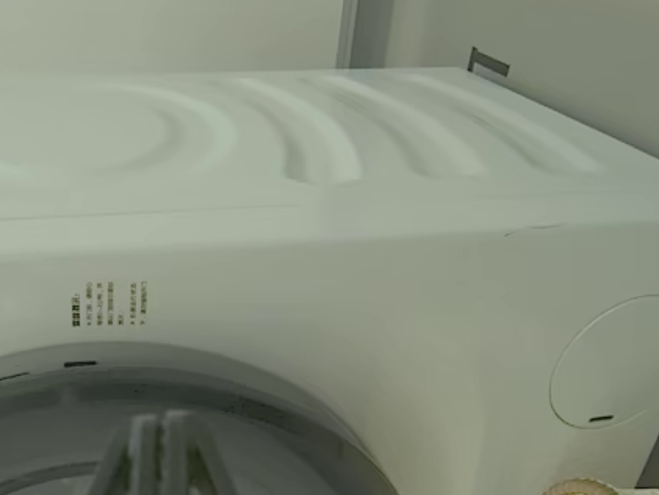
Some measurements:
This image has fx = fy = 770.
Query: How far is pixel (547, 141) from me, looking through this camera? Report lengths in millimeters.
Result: 681 mm
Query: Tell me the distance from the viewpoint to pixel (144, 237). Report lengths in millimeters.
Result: 428 mm
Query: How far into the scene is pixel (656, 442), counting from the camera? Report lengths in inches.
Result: 26.6 in
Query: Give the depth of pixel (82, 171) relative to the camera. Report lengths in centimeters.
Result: 50.3 cm
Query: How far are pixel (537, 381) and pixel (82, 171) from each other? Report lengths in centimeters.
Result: 34.3 cm
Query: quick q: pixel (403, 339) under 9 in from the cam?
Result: No
